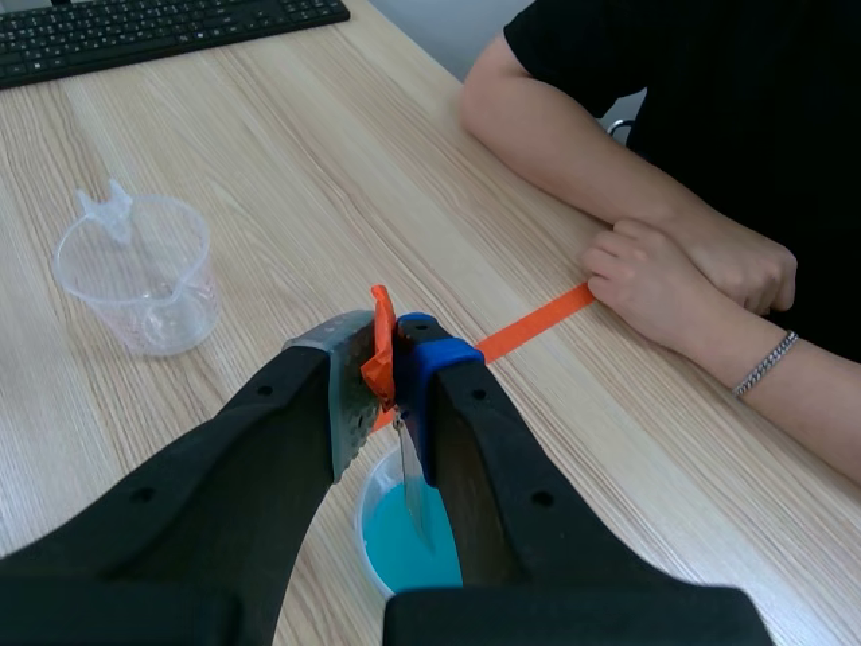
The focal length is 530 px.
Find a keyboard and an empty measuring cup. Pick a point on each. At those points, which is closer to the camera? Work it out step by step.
Keyboard: at (136, 28), depth ≈ 59.8 cm
Empty measuring cup: at (136, 276), depth ≈ 40.0 cm
Compare the depths: 40.0 < 59.8
Closer to the camera: empty measuring cup
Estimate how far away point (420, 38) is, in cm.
82.2
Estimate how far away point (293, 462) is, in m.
0.090
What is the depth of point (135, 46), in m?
0.582
